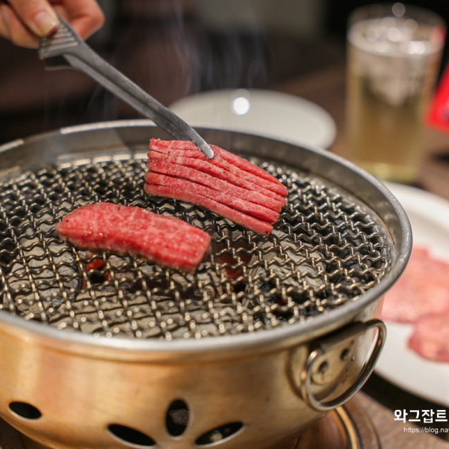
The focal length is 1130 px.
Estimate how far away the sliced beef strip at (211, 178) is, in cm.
58.4
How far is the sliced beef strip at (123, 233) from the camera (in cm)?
55.1
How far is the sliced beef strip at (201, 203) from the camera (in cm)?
57.8
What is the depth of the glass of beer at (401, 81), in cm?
85.1
